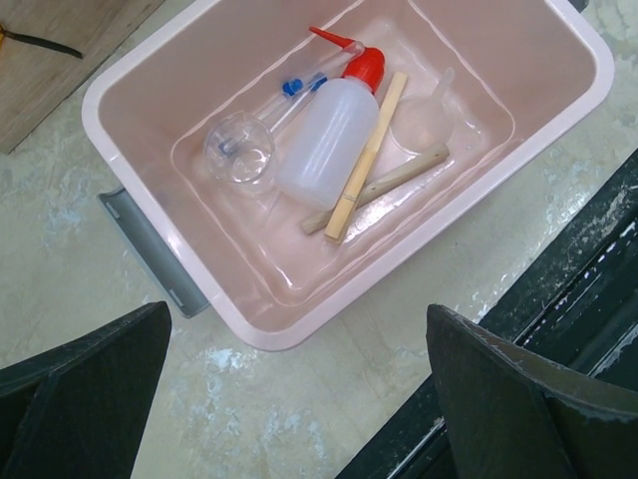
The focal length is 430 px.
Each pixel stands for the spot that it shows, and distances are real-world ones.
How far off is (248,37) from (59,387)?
0.305m

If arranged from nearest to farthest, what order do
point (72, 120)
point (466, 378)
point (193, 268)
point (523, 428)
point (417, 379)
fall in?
point (523, 428)
point (466, 378)
point (193, 268)
point (417, 379)
point (72, 120)

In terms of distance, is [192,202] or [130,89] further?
[192,202]

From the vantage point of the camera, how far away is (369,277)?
0.259 meters

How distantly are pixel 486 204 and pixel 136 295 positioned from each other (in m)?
0.344

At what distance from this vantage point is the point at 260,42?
1.116 feet

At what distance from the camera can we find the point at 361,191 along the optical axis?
38.8 centimetres

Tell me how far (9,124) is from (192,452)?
0.361 meters

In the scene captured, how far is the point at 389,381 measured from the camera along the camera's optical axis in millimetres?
393

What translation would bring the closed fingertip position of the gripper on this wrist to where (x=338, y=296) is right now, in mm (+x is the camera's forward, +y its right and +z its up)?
(111, 19, -9)

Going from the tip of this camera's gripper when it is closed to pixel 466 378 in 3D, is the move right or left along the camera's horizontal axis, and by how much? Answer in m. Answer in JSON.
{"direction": "right", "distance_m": 0.045}

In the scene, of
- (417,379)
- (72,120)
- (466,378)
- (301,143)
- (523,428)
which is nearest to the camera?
(523,428)

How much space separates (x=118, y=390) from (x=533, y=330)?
379 millimetres

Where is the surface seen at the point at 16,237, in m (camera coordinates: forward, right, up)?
(0.419, -0.298, 0.002)

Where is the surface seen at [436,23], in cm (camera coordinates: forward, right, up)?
(37.5, 10.2, 18.9)

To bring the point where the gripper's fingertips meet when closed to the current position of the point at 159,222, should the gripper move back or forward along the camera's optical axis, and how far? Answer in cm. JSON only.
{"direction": "forward", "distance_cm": 11.5}

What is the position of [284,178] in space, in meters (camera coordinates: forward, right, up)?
(0.362, -0.029, 0.051)

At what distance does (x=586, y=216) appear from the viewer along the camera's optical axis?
1.311 feet

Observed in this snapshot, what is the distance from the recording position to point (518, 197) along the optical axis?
40.4 centimetres

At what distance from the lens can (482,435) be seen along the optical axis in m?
0.097

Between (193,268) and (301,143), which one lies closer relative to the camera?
(193,268)

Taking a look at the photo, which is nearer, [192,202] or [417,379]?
[192,202]

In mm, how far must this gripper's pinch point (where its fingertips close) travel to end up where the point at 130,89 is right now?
221

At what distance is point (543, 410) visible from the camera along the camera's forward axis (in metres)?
0.072

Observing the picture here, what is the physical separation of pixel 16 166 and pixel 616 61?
597 mm

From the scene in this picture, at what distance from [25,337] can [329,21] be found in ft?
1.348

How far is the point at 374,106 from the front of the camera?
1.240 feet
